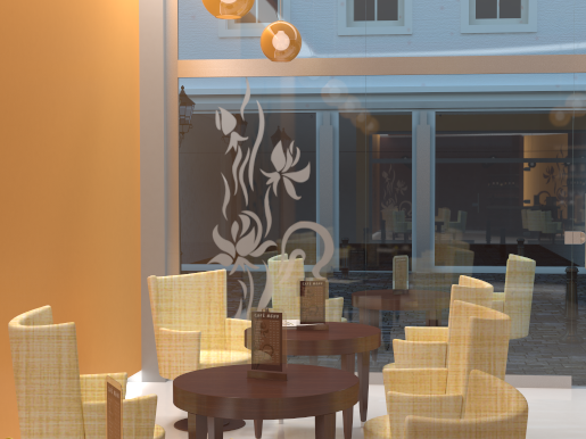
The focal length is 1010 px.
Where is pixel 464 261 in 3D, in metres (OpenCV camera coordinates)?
(1.38, 0.33, 8.02)

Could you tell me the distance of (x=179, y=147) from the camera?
8341 millimetres

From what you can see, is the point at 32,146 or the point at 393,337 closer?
the point at 32,146

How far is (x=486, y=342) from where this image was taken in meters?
4.36

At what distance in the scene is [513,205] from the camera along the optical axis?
26.1ft

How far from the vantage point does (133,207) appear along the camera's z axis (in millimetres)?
8128

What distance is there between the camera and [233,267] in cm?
830

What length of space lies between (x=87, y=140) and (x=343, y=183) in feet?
7.02

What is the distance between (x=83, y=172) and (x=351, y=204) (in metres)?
2.23

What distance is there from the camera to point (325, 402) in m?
4.40

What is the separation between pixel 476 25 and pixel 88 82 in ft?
10.0

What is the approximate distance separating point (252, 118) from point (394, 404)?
4.25m

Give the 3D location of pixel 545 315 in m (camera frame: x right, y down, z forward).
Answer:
(2.01, 0.76, 7.94)

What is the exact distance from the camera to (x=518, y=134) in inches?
313

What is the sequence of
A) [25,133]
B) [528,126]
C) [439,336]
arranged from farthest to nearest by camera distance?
[528,126] → [439,336] → [25,133]

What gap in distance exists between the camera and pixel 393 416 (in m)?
4.40

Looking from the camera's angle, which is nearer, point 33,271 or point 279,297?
point 33,271

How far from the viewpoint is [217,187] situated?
8.30 metres

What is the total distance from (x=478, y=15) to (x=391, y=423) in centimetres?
447

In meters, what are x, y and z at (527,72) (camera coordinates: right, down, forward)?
(1.85, -1.16, 7.91)

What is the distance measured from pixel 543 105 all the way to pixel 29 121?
4.00 m

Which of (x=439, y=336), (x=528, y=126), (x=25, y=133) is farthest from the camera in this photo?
(x=528, y=126)
